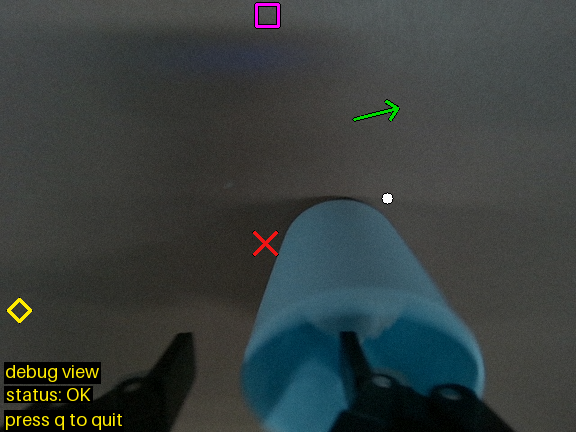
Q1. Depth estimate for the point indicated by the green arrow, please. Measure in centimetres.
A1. 15.3 centimeters

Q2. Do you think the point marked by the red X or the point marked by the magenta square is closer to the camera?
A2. The point marked by the magenta square

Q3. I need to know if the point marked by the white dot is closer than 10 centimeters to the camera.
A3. No

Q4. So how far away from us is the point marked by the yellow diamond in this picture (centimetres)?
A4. 21.6 centimeters

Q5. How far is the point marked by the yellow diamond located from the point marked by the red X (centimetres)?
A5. 16.5 centimeters

